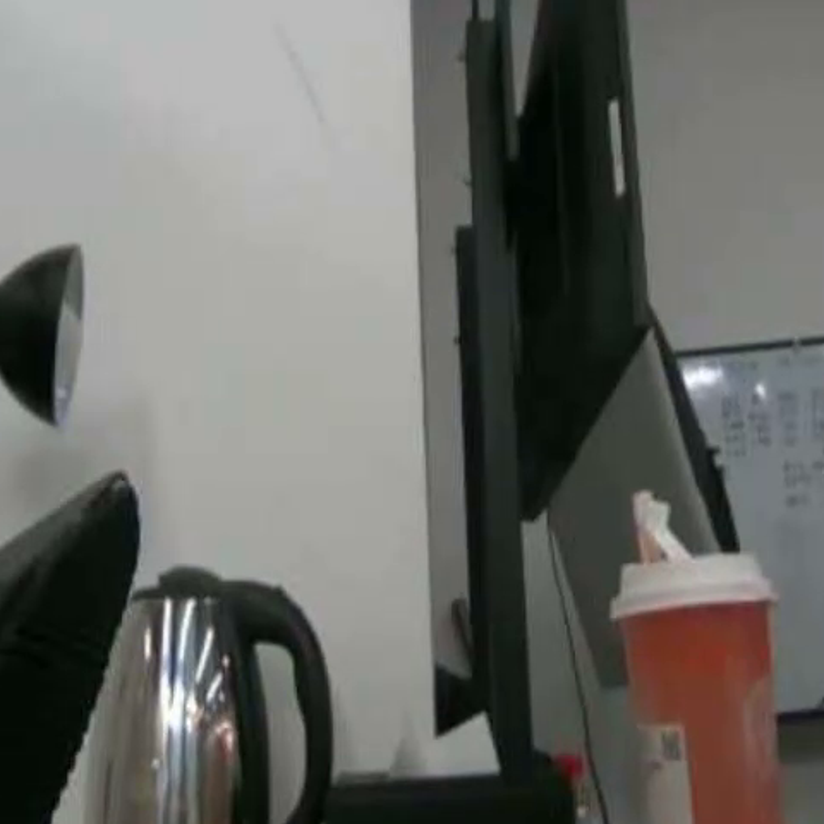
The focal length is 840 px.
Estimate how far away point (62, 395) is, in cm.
70.3
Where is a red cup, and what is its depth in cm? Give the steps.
Position in the image: (694, 618)
Edges: (644, 774), (776, 764)
Size in pixels = √((776 − 644)² + (774 − 764)²) = 132 px
Physical size ≈ 6.5 cm
Depth = focal length × physical size / size in pixels = 840 × 6.5 / 132 = 41.4 cm
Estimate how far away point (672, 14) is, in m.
3.085
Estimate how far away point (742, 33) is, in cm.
306.4
